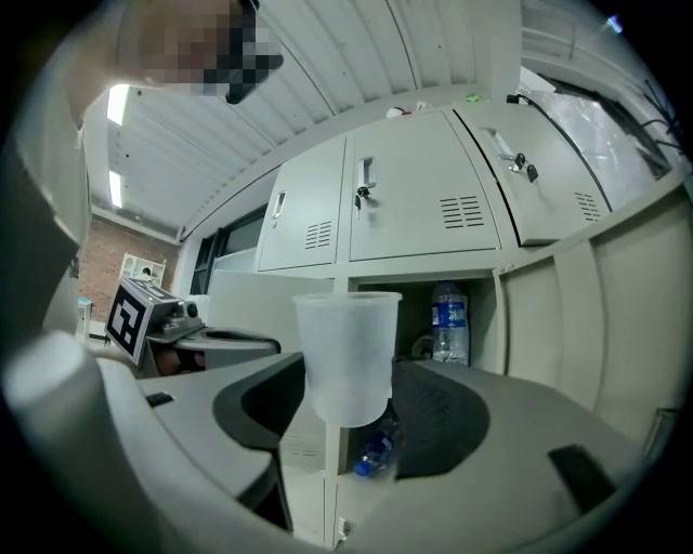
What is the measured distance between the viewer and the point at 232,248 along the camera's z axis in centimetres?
233.8

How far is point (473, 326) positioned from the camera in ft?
1.155

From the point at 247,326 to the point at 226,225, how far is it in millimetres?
3038

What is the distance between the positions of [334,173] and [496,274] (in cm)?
42.0

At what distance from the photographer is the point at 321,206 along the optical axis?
0.381 metres

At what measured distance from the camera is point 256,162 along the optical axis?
155.7 centimetres

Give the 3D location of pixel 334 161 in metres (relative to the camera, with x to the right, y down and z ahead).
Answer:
(-0.038, -0.318, 0.407)

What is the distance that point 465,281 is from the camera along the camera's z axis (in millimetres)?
407

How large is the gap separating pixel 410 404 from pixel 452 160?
0.394 meters

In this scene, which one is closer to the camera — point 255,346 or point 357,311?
point 357,311

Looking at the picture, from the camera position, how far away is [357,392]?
76 millimetres

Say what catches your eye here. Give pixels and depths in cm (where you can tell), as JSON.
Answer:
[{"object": "translucent cup", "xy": [348, 347], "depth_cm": 7.4}, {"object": "open locker", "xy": [509, 312]}]

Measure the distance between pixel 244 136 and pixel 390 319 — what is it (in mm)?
2098

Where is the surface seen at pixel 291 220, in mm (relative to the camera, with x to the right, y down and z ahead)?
(-151, -147, 418)

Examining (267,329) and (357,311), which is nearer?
(357,311)

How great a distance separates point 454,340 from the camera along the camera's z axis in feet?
0.853

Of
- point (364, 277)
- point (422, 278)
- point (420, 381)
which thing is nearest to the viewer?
point (420, 381)

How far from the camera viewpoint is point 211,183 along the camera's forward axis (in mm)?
1744
